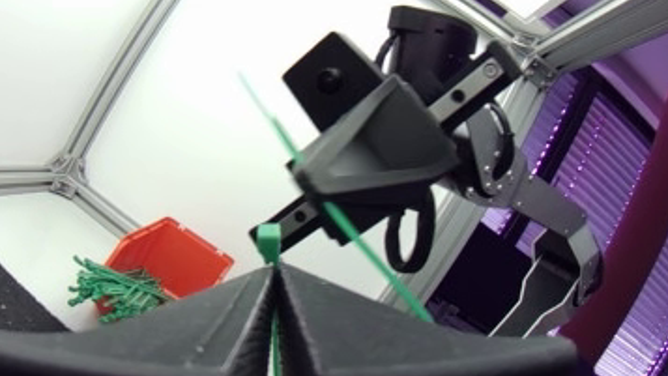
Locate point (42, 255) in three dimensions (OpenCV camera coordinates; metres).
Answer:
(-0.435, 0.110, 0.526)

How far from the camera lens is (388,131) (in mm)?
182

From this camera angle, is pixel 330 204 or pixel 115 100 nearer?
pixel 330 204

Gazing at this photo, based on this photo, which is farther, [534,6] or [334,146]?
[534,6]

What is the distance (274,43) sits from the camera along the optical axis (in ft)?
2.612

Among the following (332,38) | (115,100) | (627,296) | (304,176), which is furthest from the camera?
(627,296)

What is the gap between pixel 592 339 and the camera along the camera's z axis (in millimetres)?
1994

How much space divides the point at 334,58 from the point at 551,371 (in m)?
0.207

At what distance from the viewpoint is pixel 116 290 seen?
1.433 feet

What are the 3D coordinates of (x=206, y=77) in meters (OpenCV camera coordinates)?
(-0.250, -0.220, 0.796)

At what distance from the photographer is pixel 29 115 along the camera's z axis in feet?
1.970

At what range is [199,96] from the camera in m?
0.798

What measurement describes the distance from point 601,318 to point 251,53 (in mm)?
2323

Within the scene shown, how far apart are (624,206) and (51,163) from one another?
3317 mm

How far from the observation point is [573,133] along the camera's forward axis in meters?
2.444

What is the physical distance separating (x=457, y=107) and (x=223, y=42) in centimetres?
71.1

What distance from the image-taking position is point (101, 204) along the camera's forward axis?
2.523ft

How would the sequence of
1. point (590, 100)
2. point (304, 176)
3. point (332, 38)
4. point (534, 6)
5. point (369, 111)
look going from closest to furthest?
point (304, 176) < point (369, 111) < point (332, 38) < point (534, 6) < point (590, 100)

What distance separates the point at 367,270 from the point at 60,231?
58.4 cm

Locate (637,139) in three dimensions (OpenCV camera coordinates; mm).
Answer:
(2293, -313, 2575)

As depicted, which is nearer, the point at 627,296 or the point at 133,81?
the point at 133,81

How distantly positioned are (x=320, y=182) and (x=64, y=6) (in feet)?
2.152

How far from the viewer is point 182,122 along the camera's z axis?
800mm
